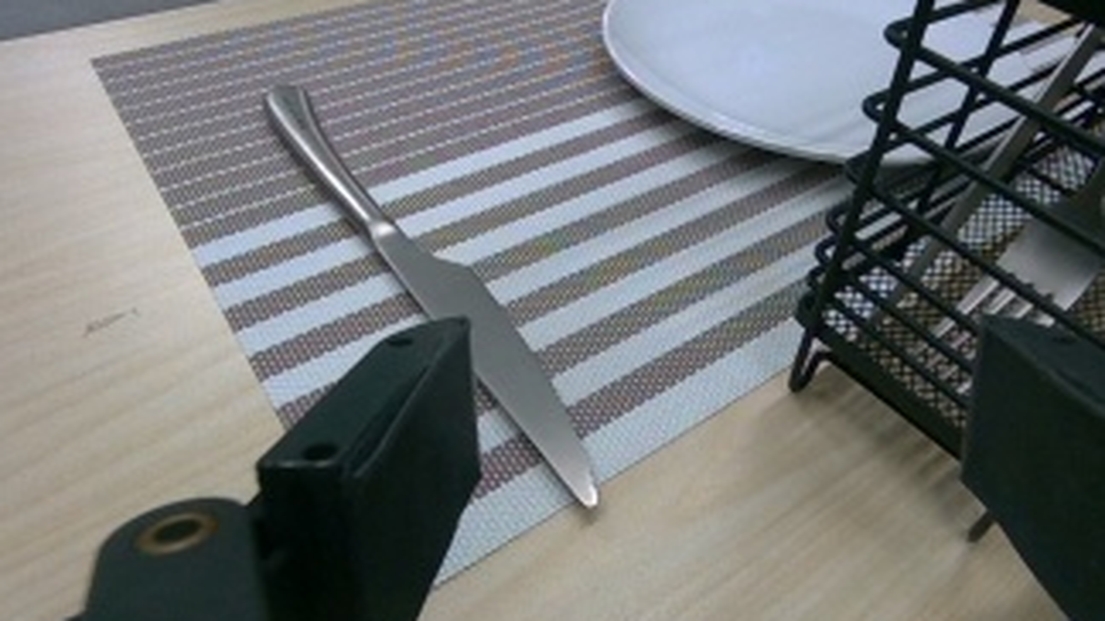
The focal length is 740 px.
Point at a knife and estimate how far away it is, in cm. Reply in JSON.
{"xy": [448, 291], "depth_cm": 23.4}
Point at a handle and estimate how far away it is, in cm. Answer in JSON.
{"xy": [288, 100], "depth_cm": 29.6}
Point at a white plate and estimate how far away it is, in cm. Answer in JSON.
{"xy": [741, 32], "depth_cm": 37.4}
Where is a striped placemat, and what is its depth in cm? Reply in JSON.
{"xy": [636, 226], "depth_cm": 26.9}
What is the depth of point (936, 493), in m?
0.203
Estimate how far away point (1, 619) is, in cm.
15.9
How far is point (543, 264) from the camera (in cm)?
25.2
